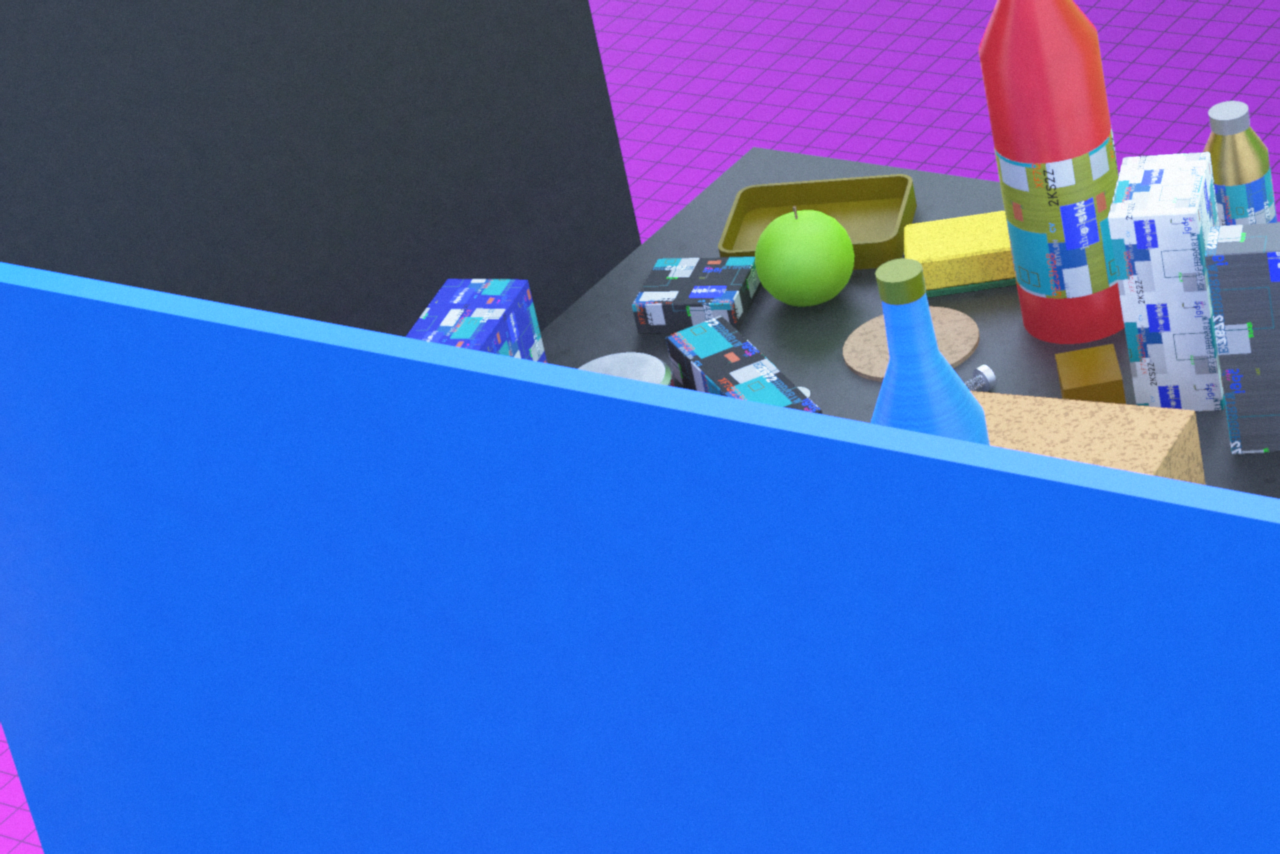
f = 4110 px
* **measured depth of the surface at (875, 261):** 325 cm.
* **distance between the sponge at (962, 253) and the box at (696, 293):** 21 cm.
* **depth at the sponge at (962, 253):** 317 cm.
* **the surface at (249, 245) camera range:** 320 cm.
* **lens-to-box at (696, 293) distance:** 321 cm.
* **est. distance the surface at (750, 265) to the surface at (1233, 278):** 51 cm.
